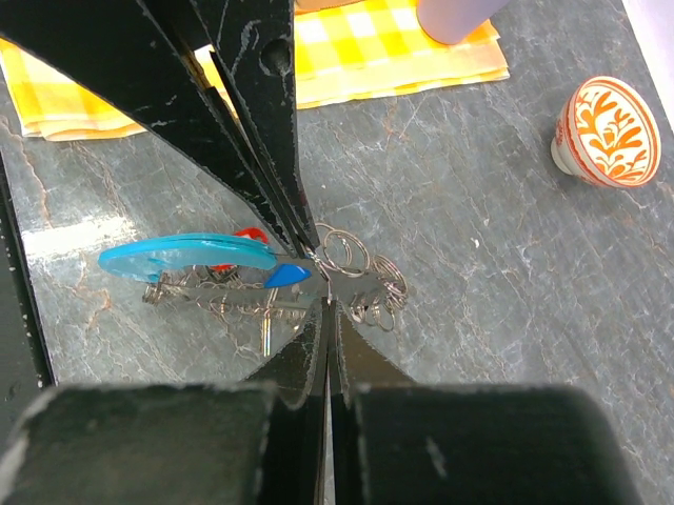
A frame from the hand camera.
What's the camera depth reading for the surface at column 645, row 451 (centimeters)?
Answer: About 40.7 centimetres
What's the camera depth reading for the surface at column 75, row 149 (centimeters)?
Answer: About 28.9 centimetres
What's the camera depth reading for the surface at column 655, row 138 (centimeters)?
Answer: About 41.1 centimetres
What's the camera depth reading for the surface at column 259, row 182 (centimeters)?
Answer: About 12.0 centimetres
